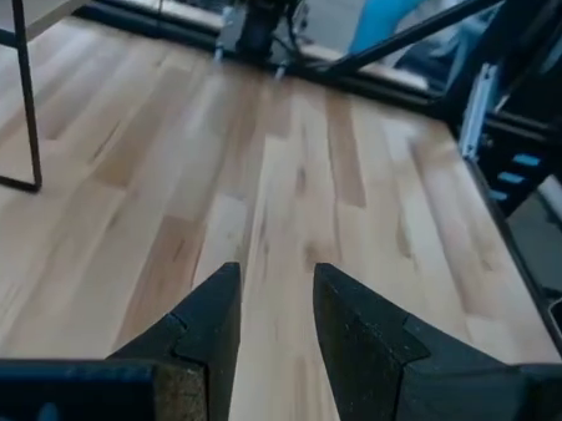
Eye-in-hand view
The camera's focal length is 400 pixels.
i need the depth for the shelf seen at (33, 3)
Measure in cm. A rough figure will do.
30cm
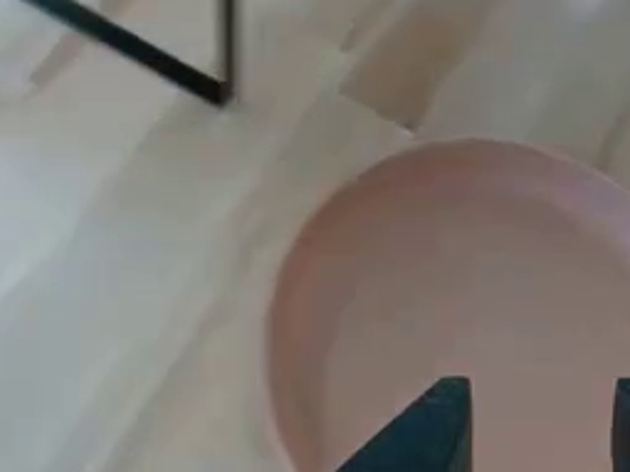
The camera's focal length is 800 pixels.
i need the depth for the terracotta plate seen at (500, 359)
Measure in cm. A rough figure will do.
31cm
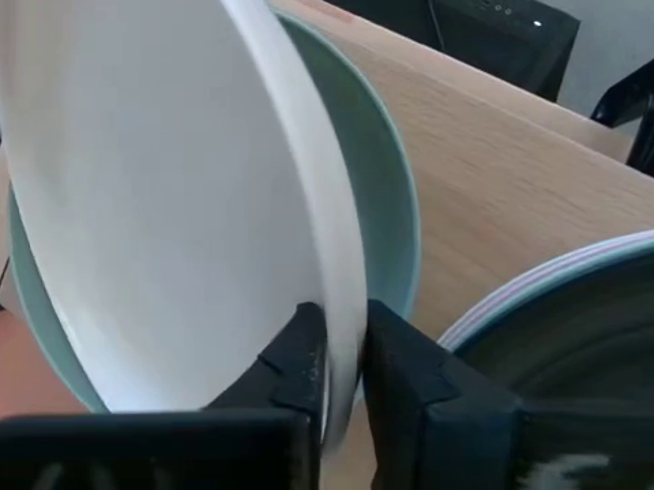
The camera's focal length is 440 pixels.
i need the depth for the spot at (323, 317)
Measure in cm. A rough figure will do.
9cm
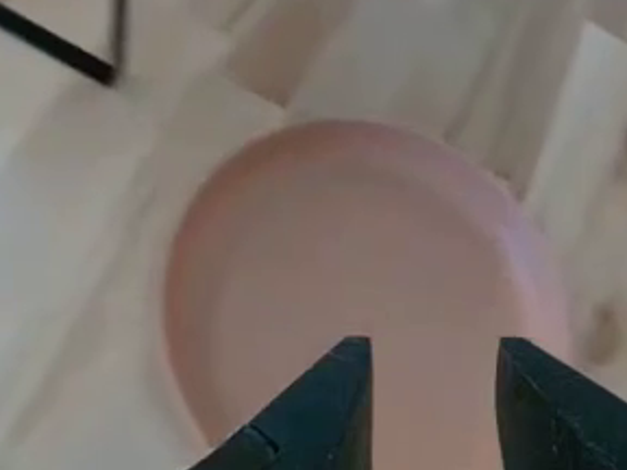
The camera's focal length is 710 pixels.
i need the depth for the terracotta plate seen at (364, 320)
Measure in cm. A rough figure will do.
32cm
